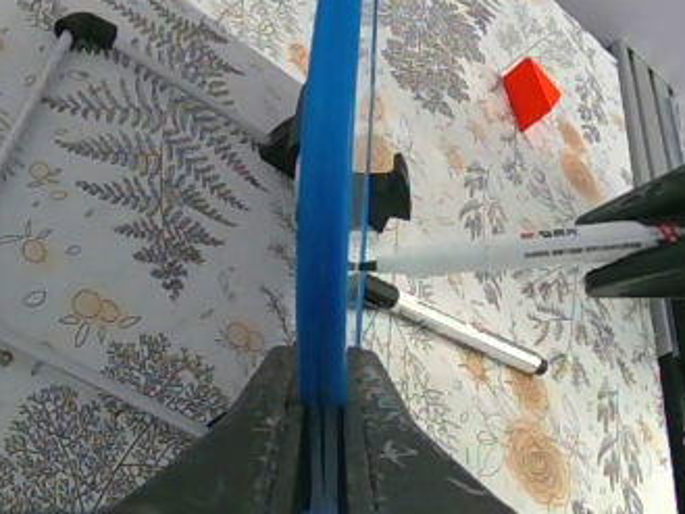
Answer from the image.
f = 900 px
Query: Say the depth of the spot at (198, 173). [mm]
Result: It's roughly 362 mm from the lens.
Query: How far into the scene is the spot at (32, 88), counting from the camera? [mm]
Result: About 325 mm from the camera.
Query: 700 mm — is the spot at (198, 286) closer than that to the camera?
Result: yes
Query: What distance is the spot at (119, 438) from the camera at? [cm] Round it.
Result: The camera is 28 cm from the spot at (119, 438).
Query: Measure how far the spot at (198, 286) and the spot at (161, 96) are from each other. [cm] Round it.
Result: They're about 9 cm apart.
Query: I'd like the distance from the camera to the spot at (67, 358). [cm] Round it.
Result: The depth is 28 cm.
